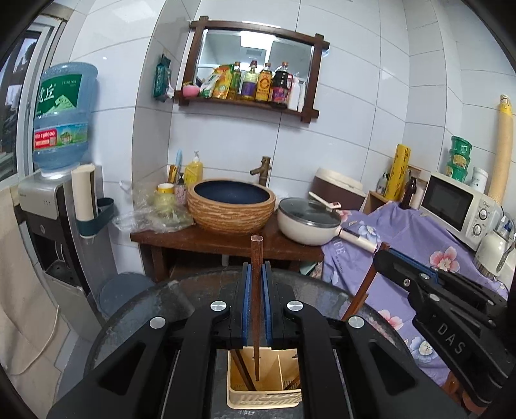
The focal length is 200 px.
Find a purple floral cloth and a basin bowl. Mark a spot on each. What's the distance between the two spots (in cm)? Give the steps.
Purple floral cloth: at (414, 234), depth: about 74.8 cm
Basin bowl: at (223, 205), depth: about 69.0 cm
Offset across the image: about 90.8 cm
Depth offset = 74.8 - 69.0 = 5.8 cm
Total distance = sqrt(offset across the image^2 + depth offset^2) = sqrt(90.8^2 + 5.8^2) = 91.0 cm
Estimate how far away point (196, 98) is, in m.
0.81
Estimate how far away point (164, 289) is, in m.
0.47
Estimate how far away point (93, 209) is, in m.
0.48
